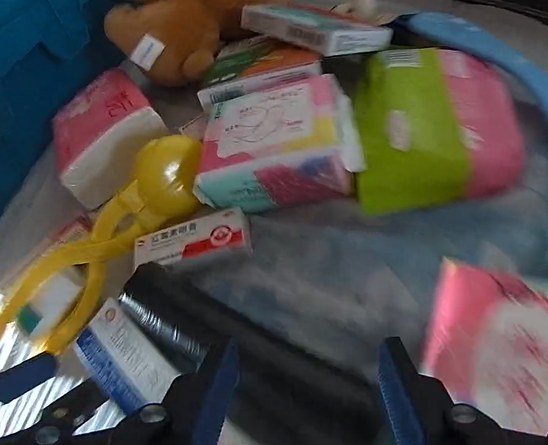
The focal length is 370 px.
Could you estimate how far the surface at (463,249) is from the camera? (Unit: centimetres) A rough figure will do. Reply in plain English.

I'd say 17cm.

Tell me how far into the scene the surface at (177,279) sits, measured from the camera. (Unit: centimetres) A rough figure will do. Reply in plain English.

Roughly 20cm from the viewpoint.

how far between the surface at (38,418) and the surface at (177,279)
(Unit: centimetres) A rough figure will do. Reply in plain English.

About 15cm, straight-line.

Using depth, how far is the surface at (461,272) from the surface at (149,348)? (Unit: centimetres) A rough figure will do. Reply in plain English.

Looks like 15cm.

